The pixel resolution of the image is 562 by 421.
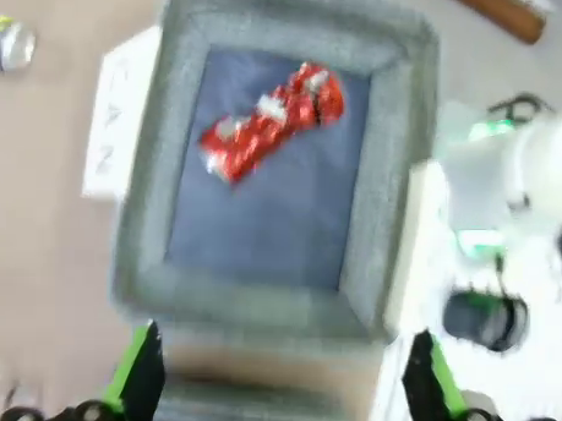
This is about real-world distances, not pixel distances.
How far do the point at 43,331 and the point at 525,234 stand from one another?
54.5cm

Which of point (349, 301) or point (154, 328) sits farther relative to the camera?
point (349, 301)

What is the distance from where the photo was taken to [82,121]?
1.256 ft

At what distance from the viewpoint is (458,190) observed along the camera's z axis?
530 millimetres

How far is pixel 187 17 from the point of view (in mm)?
370

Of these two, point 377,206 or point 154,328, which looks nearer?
point 154,328

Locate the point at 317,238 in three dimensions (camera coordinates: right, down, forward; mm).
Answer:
(34, 25, 404)

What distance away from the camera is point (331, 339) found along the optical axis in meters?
0.32

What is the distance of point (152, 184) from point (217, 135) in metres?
0.07

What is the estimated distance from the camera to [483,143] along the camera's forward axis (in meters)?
0.50

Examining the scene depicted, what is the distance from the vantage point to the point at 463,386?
0.57 m

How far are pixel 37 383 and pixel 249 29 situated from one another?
0.39 m

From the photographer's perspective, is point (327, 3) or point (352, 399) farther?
point (352, 399)

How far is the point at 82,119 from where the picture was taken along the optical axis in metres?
0.38

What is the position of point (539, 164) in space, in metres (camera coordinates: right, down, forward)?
(0.253, -0.047, 0.383)

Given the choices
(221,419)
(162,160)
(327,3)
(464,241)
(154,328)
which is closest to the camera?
(154,328)

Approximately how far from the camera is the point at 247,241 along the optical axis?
0.39 meters

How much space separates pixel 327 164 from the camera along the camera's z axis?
0.41m

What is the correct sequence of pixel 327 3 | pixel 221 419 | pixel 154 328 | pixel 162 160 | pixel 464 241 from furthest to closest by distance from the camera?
1. pixel 464 241
2. pixel 162 160
3. pixel 327 3
4. pixel 221 419
5. pixel 154 328

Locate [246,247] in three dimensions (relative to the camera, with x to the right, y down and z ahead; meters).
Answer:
(-0.030, 0.033, 0.392)

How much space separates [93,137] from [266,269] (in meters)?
0.19

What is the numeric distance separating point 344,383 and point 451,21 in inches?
56.88

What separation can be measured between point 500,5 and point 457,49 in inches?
11.12
